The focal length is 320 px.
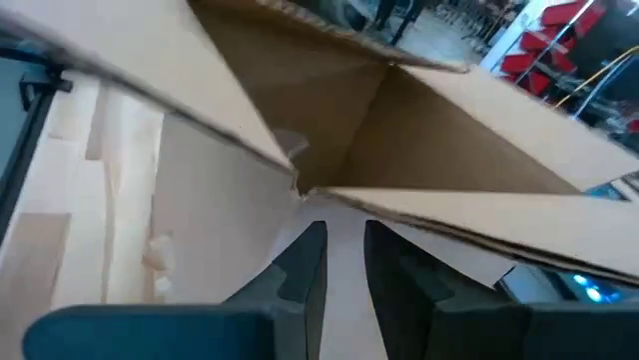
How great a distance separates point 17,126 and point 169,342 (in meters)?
0.571

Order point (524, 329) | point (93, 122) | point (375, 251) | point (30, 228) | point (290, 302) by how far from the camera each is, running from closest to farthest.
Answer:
point (524, 329), point (290, 302), point (375, 251), point (30, 228), point (93, 122)

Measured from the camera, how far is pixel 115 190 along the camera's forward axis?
428mm

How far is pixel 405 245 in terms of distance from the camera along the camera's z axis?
0.083 meters

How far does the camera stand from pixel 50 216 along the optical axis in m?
0.369

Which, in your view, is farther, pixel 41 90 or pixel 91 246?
pixel 41 90

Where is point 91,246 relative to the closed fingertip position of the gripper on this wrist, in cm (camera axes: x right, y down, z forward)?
(-26.8, 5.5, 25.4)

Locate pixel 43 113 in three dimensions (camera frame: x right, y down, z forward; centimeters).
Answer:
(-40.3, -9.9, 46.9)

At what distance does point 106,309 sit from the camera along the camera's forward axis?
34mm

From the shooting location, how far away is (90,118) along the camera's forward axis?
1.637 feet

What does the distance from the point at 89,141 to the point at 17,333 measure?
273 millimetres

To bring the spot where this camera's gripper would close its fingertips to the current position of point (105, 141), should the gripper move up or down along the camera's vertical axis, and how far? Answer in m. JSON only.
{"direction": "up", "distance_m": 0.078}

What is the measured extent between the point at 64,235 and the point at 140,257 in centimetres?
8.3

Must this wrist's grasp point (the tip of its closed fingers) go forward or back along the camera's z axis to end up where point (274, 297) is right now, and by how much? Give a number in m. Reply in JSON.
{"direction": "back", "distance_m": 0.051}

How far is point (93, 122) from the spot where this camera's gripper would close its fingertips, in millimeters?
538

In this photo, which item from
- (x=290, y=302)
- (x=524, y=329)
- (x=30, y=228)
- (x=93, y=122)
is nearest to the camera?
(x=524, y=329)

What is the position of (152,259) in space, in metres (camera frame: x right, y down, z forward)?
(-0.198, 0.092, 0.382)

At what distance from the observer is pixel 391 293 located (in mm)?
78

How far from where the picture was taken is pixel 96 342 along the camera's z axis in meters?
0.034

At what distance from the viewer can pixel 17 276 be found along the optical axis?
0.314 meters

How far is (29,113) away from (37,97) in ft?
0.134

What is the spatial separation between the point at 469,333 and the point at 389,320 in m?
0.036

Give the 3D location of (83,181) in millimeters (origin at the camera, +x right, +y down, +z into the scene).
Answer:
(-306, 0, 417)

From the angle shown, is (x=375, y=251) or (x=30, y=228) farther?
(x=30, y=228)

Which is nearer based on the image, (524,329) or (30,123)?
(524,329)

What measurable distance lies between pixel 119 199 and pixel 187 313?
45.9cm

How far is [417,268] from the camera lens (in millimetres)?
71
